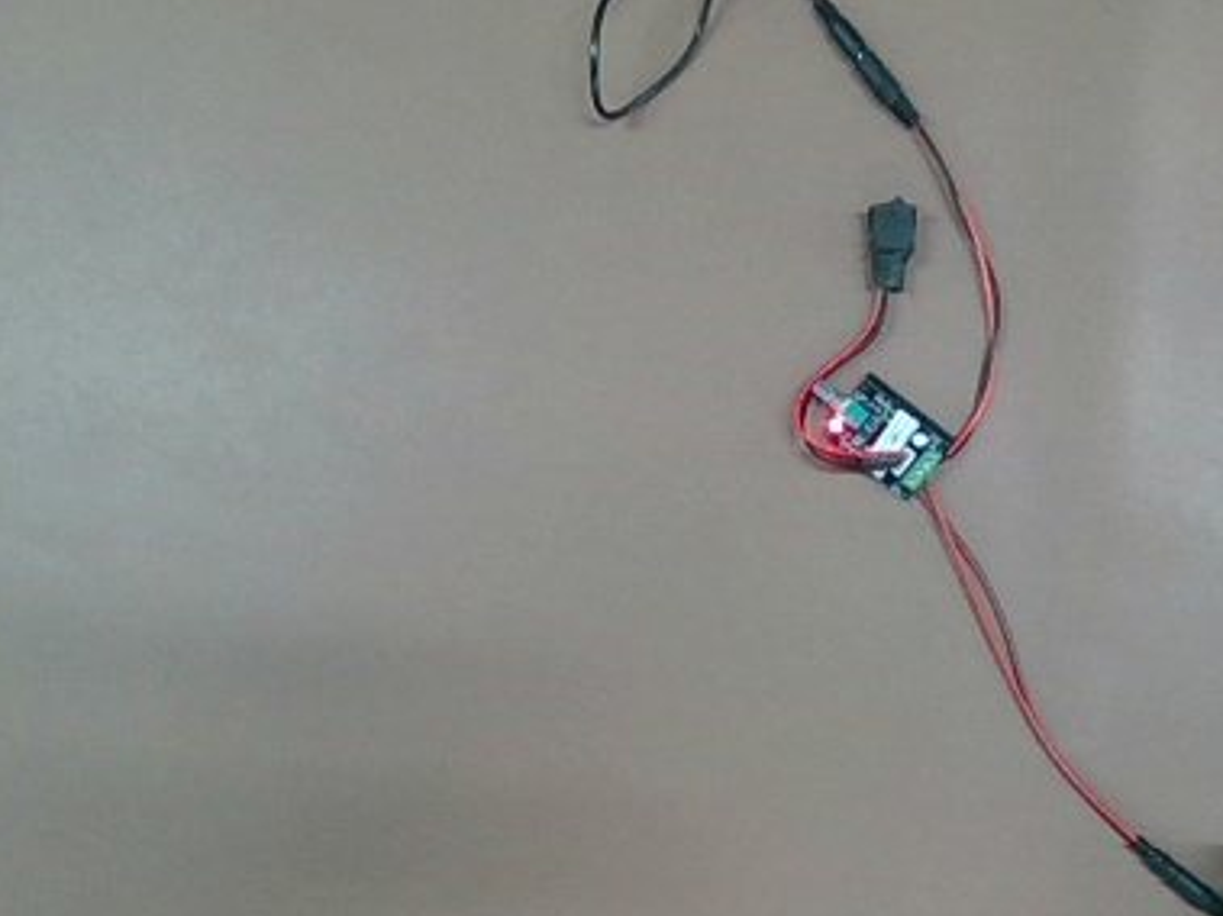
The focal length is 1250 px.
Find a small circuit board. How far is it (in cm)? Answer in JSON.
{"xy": [885, 427], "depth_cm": 55.1}
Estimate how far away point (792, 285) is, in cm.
55.7
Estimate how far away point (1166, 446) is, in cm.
56.1
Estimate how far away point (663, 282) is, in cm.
55.7
